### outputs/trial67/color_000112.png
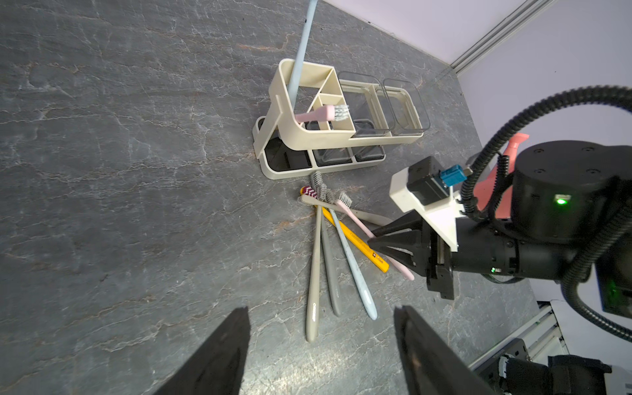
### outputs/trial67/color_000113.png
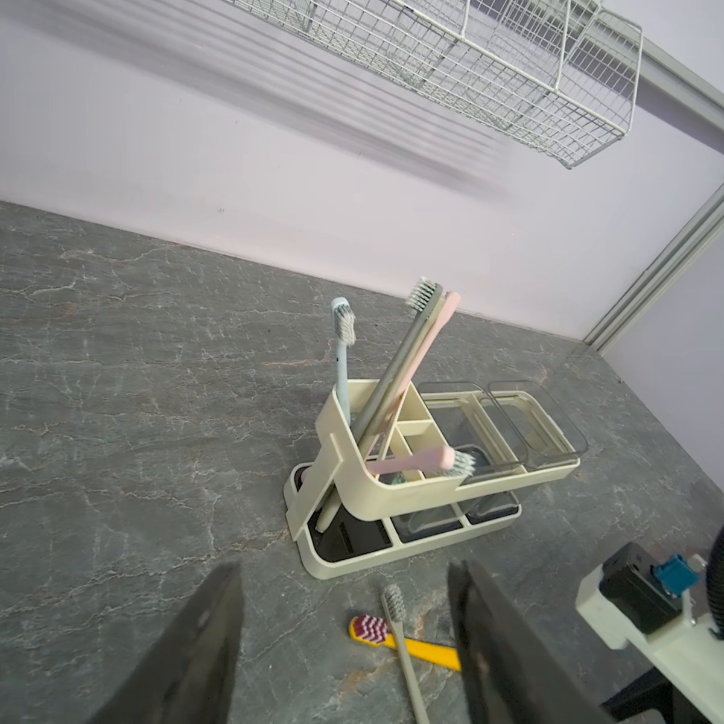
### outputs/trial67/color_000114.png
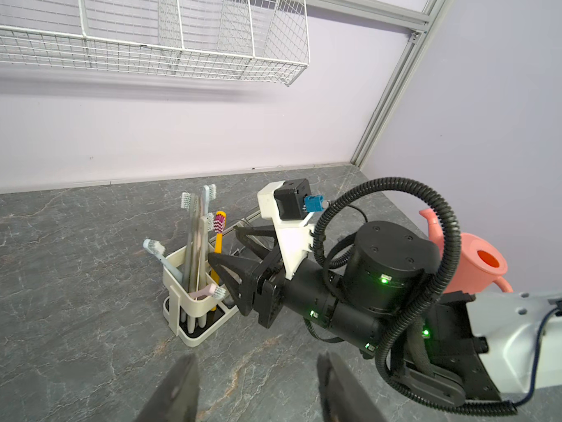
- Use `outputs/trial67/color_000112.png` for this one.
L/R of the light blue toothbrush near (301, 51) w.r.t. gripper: left
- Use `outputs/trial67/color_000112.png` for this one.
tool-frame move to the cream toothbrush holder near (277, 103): 1.6 inches left / 2.5 inches up / 6.9 inches forward
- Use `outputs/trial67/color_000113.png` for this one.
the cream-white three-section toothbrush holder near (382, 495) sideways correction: 1.0 inches right
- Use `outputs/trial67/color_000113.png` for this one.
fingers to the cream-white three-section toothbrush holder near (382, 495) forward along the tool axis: 4.5 inches
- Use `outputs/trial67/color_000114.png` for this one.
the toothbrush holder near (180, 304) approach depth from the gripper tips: 8.1 inches
